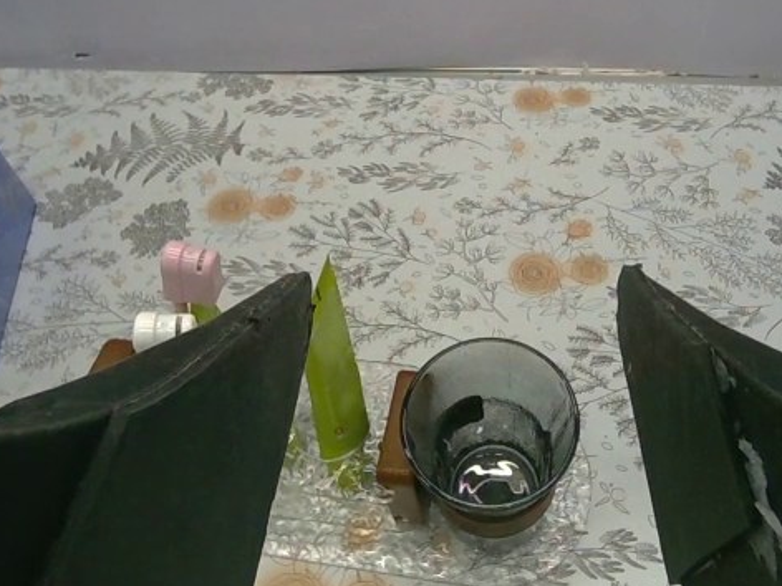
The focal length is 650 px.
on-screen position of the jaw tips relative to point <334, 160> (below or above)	below
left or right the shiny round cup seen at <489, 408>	right
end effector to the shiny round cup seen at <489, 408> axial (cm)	6
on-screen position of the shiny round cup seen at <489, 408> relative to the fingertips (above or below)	below
